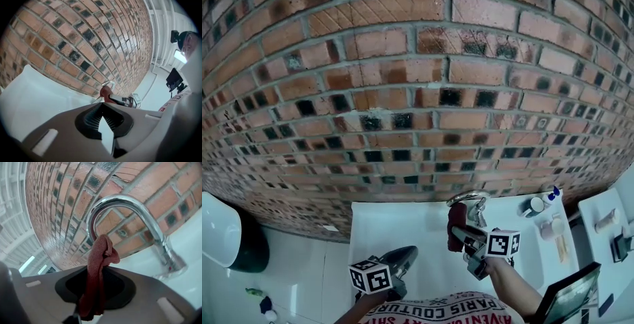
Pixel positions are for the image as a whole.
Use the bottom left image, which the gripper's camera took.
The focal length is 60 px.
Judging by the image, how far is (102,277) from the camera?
0.096 meters

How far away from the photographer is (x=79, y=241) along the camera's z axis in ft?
1.085

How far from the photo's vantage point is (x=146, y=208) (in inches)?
2.90

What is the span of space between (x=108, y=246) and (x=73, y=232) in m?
0.265

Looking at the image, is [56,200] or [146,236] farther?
[56,200]

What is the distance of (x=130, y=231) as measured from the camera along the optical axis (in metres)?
0.181

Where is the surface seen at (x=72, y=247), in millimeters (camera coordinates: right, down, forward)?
(-213, 33, 409)

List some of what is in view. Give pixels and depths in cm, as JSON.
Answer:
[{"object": "curved chrome faucet", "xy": [136, 208], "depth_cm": 7.9}, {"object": "dark red cloth", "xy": [101, 254], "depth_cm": 9.9}]

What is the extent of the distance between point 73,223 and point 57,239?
35.6 cm

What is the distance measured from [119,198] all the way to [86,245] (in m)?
0.285

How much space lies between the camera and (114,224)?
0.188 metres

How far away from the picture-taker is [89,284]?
85mm

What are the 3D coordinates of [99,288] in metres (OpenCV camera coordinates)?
(-0.002, 0.080, 0.089)

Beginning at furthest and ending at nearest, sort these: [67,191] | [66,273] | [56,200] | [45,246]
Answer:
[45,246] > [56,200] > [67,191] > [66,273]

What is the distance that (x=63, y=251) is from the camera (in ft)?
1.926

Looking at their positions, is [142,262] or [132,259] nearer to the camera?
[142,262]

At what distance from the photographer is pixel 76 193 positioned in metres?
0.156

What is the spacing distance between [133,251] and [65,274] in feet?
0.804
